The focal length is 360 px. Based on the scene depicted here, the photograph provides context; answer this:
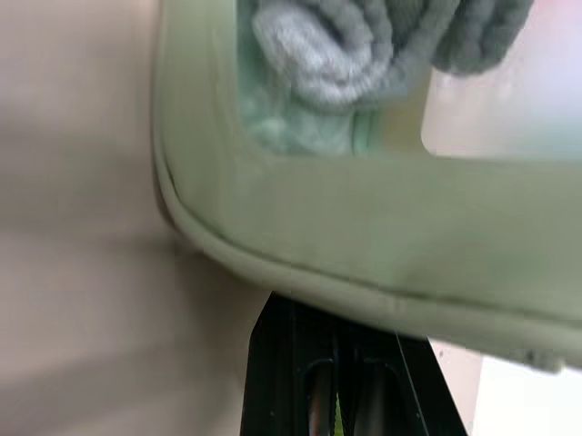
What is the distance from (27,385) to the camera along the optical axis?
6.8 cm

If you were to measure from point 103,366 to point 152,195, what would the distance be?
0.038 m

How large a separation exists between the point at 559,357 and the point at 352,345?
0.029m

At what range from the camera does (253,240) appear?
6.5 centimetres

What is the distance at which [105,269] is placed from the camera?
2.91 inches

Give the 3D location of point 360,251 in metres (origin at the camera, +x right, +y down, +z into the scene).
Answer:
(0.012, 0.005, 0.059)

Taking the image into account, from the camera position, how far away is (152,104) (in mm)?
74

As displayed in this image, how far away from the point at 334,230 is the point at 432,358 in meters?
0.029

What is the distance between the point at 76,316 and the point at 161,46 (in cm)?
5.7

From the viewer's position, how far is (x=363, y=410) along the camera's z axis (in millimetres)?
62

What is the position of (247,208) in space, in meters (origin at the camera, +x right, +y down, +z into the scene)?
(-0.007, -0.002, 0.067)

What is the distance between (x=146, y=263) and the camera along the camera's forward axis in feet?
0.264

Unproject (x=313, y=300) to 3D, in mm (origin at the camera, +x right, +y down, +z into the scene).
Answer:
(4, 14, 61)

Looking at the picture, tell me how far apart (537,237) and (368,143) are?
0.282ft

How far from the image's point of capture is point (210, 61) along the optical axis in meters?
0.071

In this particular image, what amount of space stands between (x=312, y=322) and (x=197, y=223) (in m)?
0.029

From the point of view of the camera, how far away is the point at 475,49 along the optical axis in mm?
100

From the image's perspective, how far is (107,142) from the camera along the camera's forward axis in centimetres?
7.3
